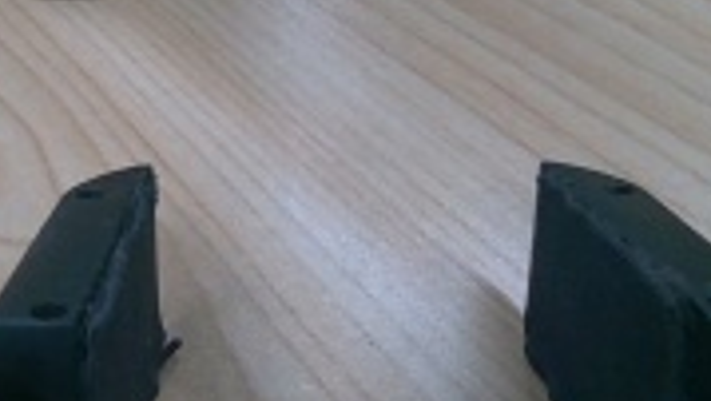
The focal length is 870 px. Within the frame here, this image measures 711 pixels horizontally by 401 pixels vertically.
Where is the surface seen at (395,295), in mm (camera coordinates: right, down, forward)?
(5, 12, 114)

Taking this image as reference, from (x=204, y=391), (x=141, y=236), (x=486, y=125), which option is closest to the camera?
(x=141, y=236)

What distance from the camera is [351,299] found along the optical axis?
11.3 centimetres

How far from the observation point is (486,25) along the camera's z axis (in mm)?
138

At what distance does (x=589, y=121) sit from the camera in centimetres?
13.1

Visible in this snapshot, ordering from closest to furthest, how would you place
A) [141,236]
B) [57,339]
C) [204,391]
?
[57,339], [141,236], [204,391]

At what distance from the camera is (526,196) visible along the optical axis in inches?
4.85

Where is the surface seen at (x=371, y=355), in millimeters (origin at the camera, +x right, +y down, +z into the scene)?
(2, 19, 109)

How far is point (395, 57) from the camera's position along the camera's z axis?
0.438ft

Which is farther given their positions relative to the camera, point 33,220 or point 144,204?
point 33,220

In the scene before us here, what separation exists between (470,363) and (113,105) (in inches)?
2.46

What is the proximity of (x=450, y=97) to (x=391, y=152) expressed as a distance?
0.045ft

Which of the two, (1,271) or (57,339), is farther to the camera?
(1,271)

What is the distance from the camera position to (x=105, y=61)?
0.422ft

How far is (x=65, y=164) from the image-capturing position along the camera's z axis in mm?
119

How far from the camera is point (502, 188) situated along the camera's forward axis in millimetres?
123

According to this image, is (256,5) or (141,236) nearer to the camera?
(141,236)

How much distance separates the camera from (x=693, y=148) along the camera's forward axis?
0.425 feet

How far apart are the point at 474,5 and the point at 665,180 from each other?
40 mm

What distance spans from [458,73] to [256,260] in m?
0.044

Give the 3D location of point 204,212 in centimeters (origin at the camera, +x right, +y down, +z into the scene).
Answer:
(-2.1, 0.2, 11.7)
